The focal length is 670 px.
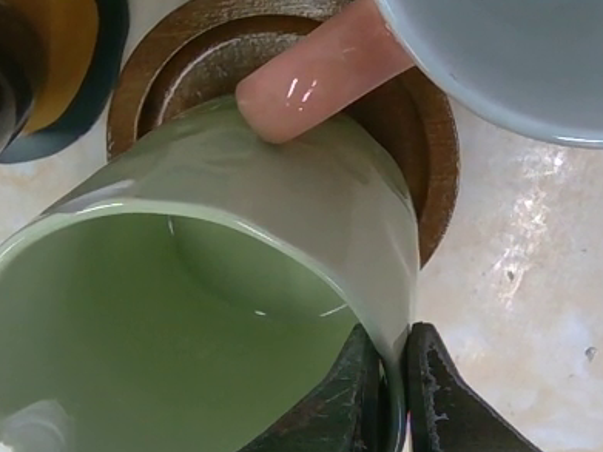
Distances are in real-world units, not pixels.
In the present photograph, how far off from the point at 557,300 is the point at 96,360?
0.149 meters

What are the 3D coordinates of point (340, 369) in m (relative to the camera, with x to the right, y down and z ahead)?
(0.007, 0.024, 0.111)

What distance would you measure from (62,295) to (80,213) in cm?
4.6

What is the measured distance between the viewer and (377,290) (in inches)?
4.97

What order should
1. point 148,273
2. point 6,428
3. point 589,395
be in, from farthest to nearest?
point 589,395 → point 148,273 → point 6,428

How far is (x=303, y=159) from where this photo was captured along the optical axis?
146 mm

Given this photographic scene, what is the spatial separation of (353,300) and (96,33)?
14.1cm

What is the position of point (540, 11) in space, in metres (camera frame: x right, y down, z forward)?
(0.068, -0.061, 0.182)

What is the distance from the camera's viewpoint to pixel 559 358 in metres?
0.232

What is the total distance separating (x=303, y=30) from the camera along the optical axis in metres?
0.198

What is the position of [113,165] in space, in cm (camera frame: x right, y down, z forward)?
(-3.8, -1.2, 14.6)

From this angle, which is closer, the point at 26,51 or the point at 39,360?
the point at 39,360

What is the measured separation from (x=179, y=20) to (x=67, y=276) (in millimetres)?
83

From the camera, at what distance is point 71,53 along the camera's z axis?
0.219m

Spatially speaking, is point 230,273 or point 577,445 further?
point 577,445

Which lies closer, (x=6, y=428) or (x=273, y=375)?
(x=6, y=428)

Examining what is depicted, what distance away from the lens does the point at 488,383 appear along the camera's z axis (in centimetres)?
24.0

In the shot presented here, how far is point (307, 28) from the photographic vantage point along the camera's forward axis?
0.197 metres

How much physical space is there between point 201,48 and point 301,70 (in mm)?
78

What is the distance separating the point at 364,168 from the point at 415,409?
0.255 ft

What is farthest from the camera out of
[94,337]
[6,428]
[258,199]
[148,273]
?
[148,273]

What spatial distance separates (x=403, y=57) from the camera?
128 mm

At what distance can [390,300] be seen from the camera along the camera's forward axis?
12.9cm
